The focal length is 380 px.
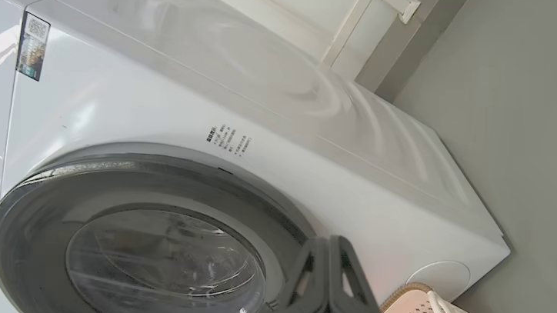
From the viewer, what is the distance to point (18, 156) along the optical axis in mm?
469

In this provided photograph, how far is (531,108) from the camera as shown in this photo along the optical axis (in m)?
0.637

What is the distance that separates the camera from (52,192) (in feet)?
1.477

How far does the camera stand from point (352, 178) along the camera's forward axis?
18.09 inches

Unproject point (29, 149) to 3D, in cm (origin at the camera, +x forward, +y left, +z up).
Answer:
(46.3, 29.1, 0.7)

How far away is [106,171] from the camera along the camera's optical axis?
42.6cm

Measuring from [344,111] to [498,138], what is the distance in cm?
32.7

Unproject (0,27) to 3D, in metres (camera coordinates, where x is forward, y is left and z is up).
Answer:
(0.399, 0.276, 0.128)

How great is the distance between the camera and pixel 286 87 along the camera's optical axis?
560mm

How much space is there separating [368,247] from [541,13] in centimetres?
62.3

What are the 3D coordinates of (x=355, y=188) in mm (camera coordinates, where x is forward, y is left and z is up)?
(468, -97, -40)

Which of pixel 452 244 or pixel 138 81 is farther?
pixel 452 244

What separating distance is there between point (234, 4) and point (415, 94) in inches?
23.75

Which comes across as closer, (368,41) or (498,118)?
(498,118)

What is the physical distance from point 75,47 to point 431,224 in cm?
46.6

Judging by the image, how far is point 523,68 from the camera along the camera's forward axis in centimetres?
70.8

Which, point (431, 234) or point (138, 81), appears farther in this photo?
point (431, 234)

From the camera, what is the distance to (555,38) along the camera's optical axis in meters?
0.656

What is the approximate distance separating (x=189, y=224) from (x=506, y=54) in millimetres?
731

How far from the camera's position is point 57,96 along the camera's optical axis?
42.8 cm

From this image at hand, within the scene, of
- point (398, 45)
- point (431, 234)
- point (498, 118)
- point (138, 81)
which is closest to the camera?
point (138, 81)

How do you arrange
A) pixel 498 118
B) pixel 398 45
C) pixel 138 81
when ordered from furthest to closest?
1. pixel 398 45
2. pixel 498 118
3. pixel 138 81

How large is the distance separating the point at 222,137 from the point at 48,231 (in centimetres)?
26.3
